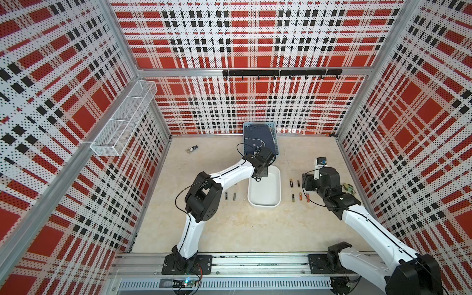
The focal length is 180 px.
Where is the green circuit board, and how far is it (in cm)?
(185, 282), 70.3 cm
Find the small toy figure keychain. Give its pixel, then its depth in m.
(188, 150), 1.130 m
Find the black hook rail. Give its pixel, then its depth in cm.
(323, 72), 90.1 cm
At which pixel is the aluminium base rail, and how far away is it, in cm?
(230, 274), 73.3 cm
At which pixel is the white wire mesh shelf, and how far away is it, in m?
(114, 137), 0.707 m
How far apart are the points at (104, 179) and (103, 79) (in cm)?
39.8
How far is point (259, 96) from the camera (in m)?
1.062
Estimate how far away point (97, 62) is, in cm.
69.2
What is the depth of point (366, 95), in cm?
99.9
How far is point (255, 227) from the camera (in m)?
0.851
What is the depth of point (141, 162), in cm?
97.4
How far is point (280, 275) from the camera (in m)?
0.732
